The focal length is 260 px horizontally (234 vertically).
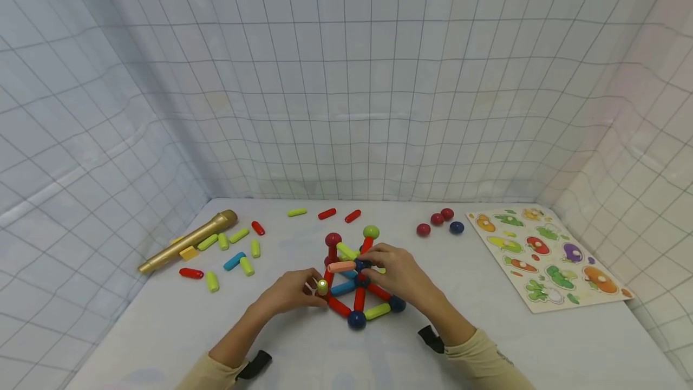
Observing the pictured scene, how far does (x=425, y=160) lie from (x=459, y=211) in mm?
201

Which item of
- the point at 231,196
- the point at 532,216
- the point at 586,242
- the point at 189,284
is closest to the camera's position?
the point at 189,284

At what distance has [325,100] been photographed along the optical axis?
53.9cm

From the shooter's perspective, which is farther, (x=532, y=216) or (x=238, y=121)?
(x=532, y=216)

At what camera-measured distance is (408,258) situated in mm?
415

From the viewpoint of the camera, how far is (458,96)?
21.10 inches

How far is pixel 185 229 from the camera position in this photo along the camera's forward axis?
0.692 metres

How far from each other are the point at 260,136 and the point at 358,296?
0.452 m

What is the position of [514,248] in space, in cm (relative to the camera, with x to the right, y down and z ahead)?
(37.6, 14.1, 62.0)

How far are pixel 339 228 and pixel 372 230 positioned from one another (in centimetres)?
17.1

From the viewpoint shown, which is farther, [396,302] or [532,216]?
[532,216]

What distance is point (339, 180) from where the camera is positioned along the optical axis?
27.88 inches

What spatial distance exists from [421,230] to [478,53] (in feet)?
1.414

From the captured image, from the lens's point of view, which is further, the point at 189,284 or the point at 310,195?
the point at 310,195

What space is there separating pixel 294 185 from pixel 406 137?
340mm

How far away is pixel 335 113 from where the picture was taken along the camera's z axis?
55.9 centimetres

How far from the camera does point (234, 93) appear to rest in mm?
543

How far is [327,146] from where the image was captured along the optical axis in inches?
24.36

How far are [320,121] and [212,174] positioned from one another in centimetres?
36.8

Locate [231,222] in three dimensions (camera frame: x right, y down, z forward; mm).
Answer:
(-332, 79, 681)

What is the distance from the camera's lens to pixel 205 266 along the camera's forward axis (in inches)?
23.05

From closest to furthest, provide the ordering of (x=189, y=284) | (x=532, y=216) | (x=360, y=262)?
1. (x=360, y=262)
2. (x=189, y=284)
3. (x=532, y=216)

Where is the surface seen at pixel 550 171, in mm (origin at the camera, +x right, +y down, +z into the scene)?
(492, -69, 661)
